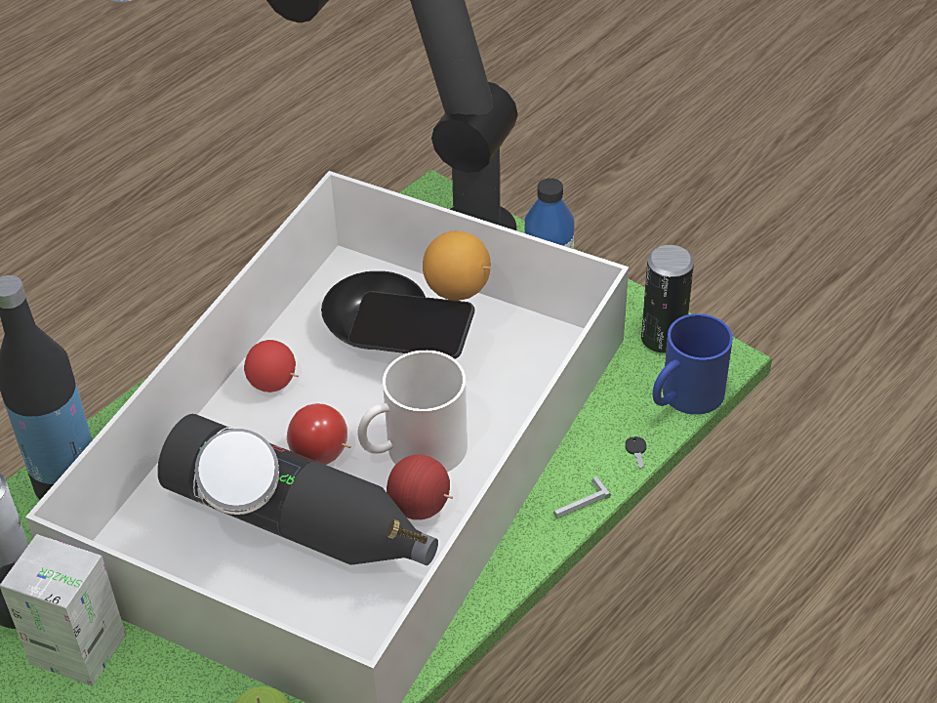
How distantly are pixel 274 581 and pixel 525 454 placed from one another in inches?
11.68

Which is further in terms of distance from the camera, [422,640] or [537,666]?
[537,666]

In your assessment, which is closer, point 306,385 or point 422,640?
point 422,640

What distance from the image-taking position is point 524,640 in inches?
94.15

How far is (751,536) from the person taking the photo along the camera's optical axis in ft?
8.257

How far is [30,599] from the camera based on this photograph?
1.521m

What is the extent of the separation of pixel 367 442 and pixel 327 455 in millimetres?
47

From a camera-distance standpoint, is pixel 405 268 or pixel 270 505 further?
pixel 405 268

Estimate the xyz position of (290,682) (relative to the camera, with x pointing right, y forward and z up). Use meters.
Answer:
(-0.175, 1.572, -0.326)

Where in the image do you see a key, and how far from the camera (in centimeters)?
(636, 448), 180.1 centimeters

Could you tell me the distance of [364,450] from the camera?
180.8 centimetres

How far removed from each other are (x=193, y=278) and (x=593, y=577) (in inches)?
38.62

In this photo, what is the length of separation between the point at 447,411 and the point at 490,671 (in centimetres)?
76.1

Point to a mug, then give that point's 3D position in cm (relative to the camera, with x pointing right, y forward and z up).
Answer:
[691, 374], at (25.0, 179.3, -2.6)

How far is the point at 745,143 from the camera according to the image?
3198mm

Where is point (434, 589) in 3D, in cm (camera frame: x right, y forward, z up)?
(-3.3, 156.3, -23.2)

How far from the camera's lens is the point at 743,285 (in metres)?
2.913

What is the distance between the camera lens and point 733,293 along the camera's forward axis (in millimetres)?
2899

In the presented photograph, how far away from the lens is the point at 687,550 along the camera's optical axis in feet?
8.205
